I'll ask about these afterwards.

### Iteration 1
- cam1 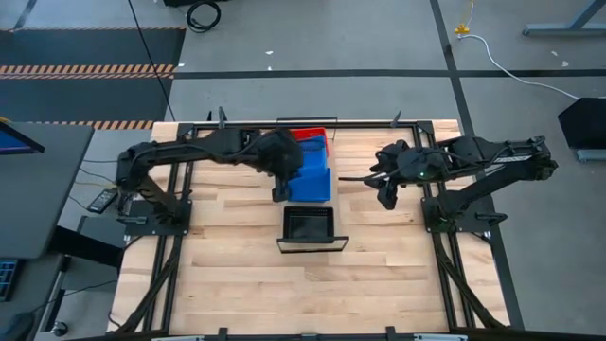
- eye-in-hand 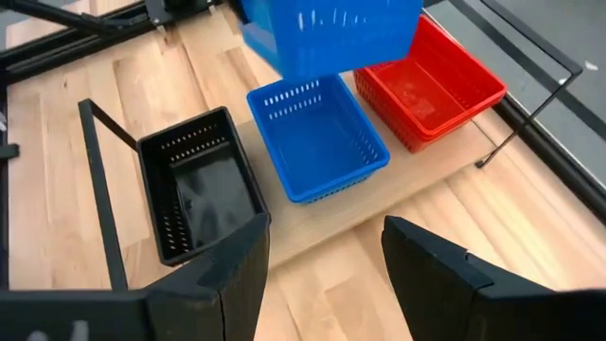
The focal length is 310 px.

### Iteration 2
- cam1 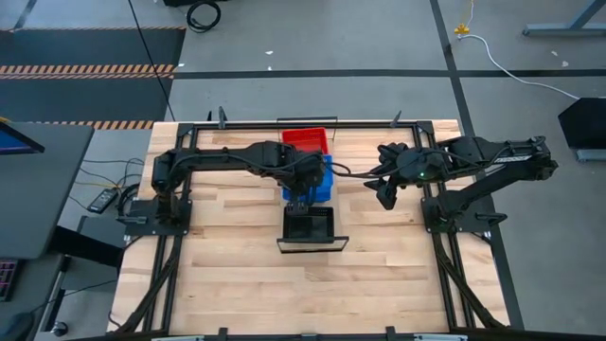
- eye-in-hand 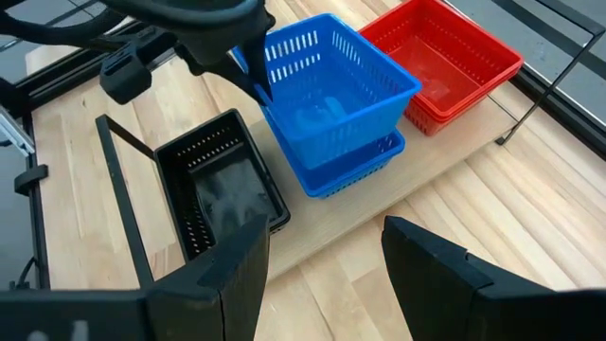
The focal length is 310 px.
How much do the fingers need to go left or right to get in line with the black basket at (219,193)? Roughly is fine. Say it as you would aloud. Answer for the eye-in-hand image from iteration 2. left eleven centimetres
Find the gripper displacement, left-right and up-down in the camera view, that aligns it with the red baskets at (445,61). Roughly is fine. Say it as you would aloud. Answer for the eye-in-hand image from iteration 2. right eighteen centimetres, then up five centimetres
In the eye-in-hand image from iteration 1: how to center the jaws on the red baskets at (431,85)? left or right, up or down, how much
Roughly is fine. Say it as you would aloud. right seventeen centimetres, then up two centimetres
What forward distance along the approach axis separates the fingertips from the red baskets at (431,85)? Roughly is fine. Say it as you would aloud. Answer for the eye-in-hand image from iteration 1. thirty-four centimetres
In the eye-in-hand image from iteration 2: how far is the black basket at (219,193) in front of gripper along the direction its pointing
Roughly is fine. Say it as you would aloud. twenty-six centimetres
